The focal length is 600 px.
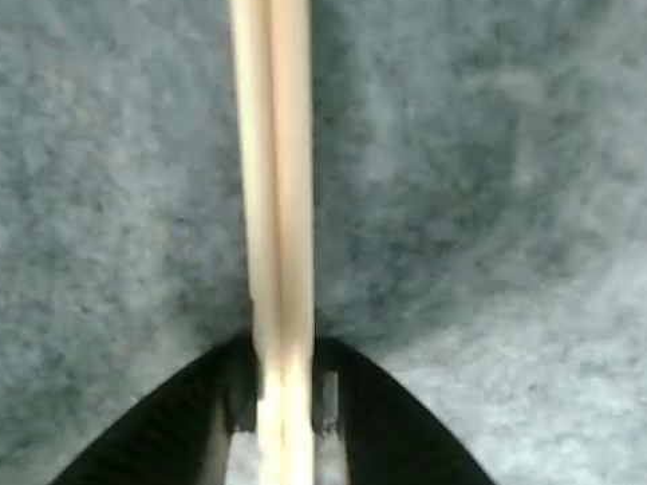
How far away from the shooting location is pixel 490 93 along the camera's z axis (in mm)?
100

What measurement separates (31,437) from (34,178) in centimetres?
5.1

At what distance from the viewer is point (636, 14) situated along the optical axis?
3.85 inches

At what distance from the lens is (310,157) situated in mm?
98

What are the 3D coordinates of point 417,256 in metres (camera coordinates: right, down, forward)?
(0.017, 0.003, 0.109)

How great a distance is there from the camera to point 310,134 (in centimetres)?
9.6

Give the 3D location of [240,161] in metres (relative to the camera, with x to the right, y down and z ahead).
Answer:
(-0.014, -0.013, 0.099)

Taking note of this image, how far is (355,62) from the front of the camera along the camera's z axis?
0.313 ft

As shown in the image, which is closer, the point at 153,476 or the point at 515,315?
the point at 153,476

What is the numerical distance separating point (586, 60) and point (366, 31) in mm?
37

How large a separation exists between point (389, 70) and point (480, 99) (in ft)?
0.053

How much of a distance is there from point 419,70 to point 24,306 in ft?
0.255

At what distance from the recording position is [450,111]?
0.328ft

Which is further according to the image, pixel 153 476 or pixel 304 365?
pixel 304 365

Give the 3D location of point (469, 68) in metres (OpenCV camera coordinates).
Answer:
(0.024, -0.028, 0.098)

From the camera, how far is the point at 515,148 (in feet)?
0.339

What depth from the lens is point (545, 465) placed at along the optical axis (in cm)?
13.0

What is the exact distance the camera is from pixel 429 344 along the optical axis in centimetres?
11.6

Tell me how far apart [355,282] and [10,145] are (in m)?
0.061
